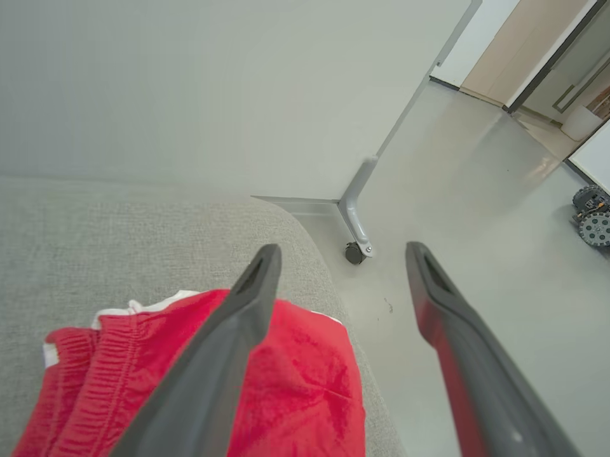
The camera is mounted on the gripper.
Seen from the camera, the point at (x=274, y=112) lies at a depth of 25.7 inches.
Straight-line distance, the point at (x=249, y=293) to the point at (x=193, y=209): 9.6 inches.
For the point at (x=249, y=293) versus the point at (x=33, y=278), the deeper object is the point at (x=33, y=278).
Measured from the camera, the farther of the point at (x=560, y=226) and the point at (x=193, y=209) is the point at (x=560, y=226).
The point at (x=380, y=134) lies at roughly 31.9 inches from the camera.
In this image, the depth of the point at (x=14, y=334) is roughly 7.3 inches.
